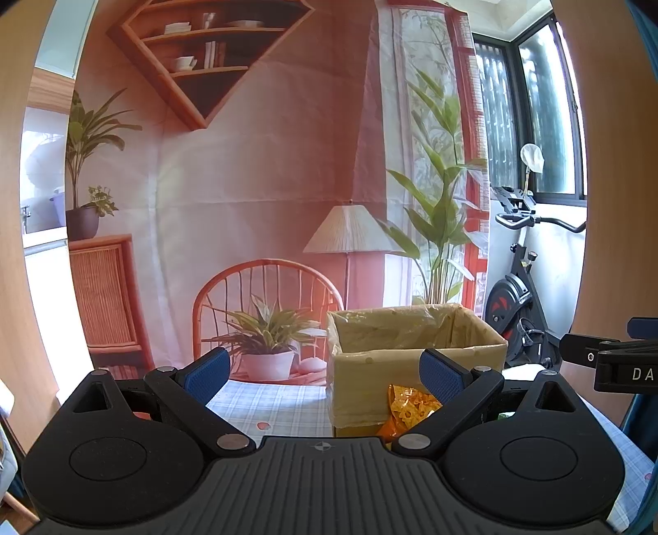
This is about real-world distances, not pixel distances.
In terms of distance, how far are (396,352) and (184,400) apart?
0.39 metres

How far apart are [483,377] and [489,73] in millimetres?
2797

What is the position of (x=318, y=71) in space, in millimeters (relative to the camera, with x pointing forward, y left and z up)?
(674, 21, 541)

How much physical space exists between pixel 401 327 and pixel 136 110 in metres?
0.85

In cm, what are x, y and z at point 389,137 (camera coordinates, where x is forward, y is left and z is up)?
(75.9, -17.4, 37.9)

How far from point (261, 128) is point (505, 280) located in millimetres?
1655

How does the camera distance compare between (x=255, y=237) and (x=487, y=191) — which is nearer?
(x=255, y=237)

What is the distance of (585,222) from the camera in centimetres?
115.2

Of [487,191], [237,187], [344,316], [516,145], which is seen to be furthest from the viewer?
[516,145]

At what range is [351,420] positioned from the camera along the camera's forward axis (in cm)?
45.0

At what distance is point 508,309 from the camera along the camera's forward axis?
1587 millimetres

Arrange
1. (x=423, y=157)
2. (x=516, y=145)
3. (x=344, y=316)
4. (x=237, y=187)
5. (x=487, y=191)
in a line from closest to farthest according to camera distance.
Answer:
(x=344, y=316) → (x=237, y=187) → (x=423, y=157) → (x=487, y=191) → (x=516, y=145)

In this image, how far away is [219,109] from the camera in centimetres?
64.7

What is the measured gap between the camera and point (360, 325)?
62.3cm

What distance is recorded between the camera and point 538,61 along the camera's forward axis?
5.012ft

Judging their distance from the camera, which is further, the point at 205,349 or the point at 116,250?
the point at 205,349

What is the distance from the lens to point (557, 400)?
70 millimetres

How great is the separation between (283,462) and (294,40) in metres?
0.89

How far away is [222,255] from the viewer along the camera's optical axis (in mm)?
723

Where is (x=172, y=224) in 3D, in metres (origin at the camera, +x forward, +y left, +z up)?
(0.680, 0.381, 0.126)

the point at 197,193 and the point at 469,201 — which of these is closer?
the point at 197,193

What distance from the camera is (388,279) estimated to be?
845 mm
